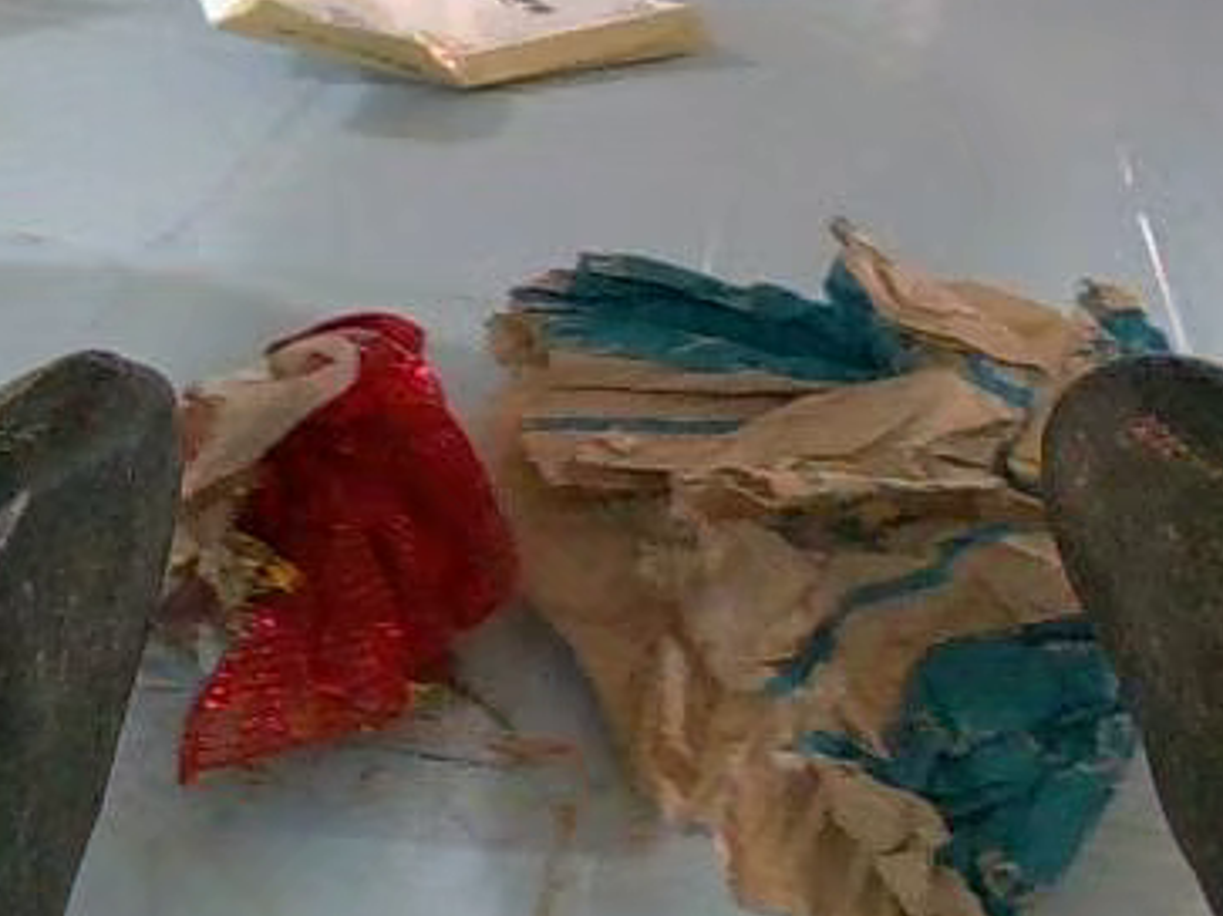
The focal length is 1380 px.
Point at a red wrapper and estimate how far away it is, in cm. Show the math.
Pixel: (375, 503)
Edge pixels: (329, 735), (423, 349)
Apparent size = √((423 − 329)² + (735 − 349)²) = 397 px
Physical size ≈ 5.1 cm
Depth = focal length × physical size ÷ apparent size = 1380 × 5.1 ÷ 397 = 17.7 cm
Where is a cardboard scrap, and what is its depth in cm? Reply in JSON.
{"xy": [759, 540], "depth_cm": 17.7}
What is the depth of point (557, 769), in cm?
18.0
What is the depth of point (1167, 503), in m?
0.09
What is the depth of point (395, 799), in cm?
17.2
